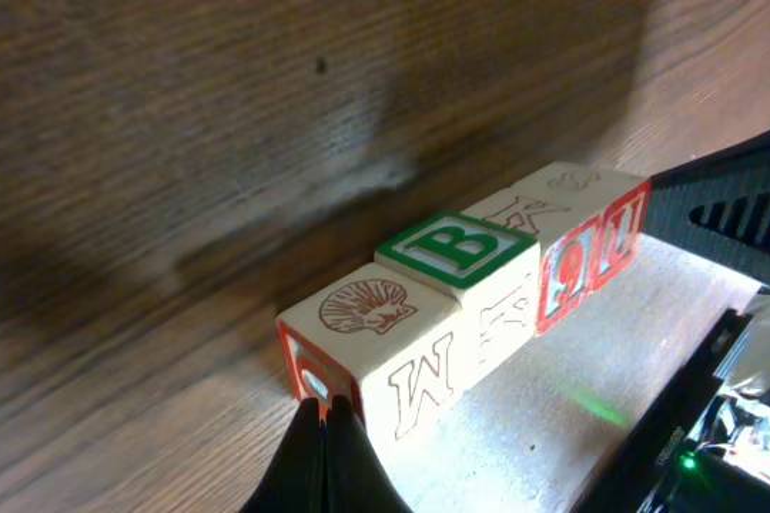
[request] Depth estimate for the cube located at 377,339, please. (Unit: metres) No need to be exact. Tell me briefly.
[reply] From the lens, the cube located at 377,339 is about 0.09 m away.
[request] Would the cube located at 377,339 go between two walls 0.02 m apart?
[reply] nope
